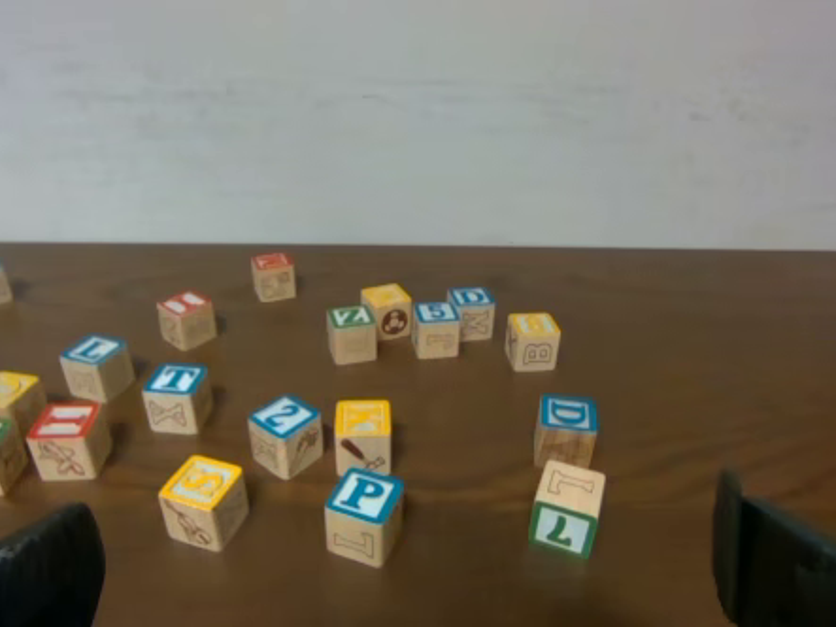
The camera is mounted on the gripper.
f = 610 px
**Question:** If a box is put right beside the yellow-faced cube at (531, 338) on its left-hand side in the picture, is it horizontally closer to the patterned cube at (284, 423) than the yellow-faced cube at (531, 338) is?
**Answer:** Yes

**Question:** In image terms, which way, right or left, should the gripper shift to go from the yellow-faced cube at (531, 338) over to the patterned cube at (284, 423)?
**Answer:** Left

